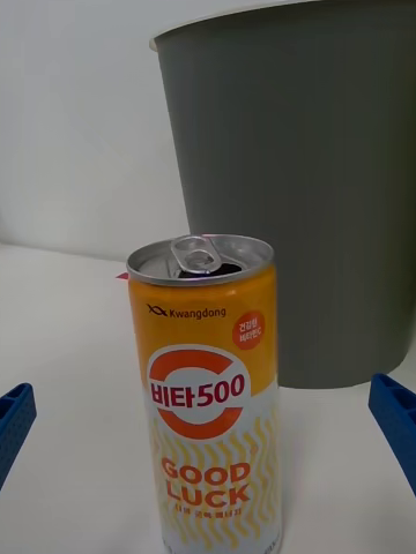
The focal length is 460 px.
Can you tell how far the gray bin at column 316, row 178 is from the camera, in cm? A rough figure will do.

24 cm or so.

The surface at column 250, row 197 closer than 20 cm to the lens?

no

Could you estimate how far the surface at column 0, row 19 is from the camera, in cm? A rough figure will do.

Roughly 56 cm from the viewpoint.

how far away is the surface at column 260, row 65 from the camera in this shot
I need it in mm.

Around 221 mm.

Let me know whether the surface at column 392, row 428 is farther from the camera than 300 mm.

no

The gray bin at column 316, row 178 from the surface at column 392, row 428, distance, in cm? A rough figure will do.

roughly 15 cm

